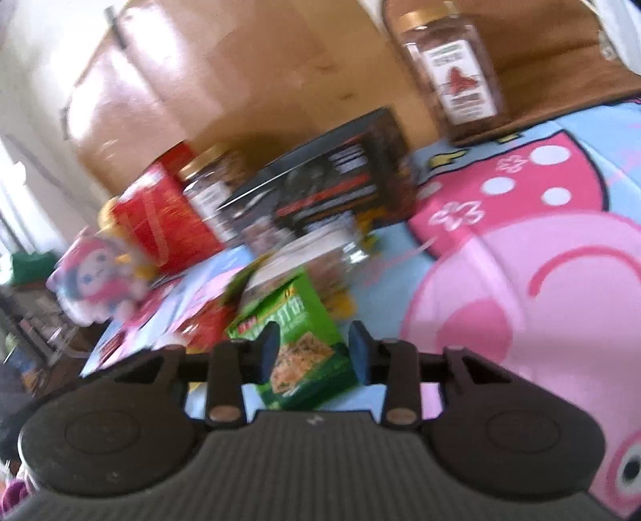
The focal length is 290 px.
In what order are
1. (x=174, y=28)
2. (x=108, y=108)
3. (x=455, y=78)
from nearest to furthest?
1. (x=455, y=78)
2. (x=174, y=28)
3. (x=108, y=108)

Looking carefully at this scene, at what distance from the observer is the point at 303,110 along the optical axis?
0.441 metres

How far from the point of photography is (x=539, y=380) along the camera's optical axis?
0.093 m

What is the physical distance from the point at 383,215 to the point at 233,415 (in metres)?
0.220

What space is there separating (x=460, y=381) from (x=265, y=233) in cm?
27.1

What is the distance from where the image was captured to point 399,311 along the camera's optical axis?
0.569 feet

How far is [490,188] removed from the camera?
0.676ft

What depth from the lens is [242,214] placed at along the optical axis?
1.018 ft

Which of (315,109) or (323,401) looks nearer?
(323,401)

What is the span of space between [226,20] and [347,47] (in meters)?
0.201

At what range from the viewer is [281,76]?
1.342ft

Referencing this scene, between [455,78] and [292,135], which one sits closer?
[455,78]

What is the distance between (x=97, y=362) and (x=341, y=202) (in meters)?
0.539

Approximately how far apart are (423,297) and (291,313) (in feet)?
0.266

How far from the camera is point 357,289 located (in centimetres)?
21.2

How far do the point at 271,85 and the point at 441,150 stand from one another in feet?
0.933

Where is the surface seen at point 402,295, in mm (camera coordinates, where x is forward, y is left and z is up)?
(182, -56, -24)

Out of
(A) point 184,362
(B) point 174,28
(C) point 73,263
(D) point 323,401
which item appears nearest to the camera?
(A) point 184,362

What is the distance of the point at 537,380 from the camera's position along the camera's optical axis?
0.093 meters

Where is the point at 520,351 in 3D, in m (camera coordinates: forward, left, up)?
(0.108, -0.095, -0.043)

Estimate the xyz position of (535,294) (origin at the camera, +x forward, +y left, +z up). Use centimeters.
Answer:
(12.2, -11.5, -1.9)

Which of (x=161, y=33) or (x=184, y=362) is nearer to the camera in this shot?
(x=184, y=362)

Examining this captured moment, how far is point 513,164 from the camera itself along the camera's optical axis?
0.213m
